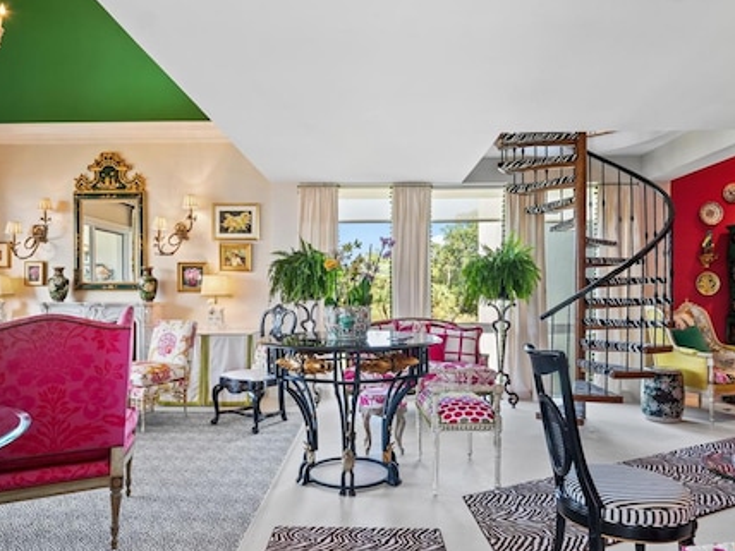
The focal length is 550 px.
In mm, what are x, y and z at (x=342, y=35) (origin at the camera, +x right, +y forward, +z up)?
(-121, 2674, 1141)

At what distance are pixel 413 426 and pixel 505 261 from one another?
182 cm

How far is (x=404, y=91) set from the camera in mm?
3384

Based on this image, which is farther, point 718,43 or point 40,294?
point 40,294

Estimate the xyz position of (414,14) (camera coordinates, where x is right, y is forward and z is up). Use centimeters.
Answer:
(21, 250, 115)

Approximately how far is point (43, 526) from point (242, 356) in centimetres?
270

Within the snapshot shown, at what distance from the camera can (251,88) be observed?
3.33m

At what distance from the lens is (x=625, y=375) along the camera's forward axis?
4.51m

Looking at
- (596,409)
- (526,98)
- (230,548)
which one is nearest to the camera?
(230,548)

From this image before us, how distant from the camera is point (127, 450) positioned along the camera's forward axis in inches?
109

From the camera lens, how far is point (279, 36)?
2.69 meters

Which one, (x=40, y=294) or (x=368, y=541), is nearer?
(x=368, y=541)

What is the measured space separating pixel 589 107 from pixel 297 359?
2506mm

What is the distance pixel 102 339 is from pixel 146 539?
970 mm

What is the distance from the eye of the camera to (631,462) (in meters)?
3.80

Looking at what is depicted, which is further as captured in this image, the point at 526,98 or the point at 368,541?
the point at 526,98

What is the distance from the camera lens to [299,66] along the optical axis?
302 cm

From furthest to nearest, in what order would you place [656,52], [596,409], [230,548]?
[596,409] > [656,52] > [230,548]

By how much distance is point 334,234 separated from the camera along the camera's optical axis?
19.7ft

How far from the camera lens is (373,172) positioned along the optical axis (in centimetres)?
562

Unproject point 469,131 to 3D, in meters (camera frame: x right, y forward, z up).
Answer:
(0.75, 4.17, 1.06)

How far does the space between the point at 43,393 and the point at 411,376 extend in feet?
6.02

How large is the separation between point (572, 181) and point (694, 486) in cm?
271
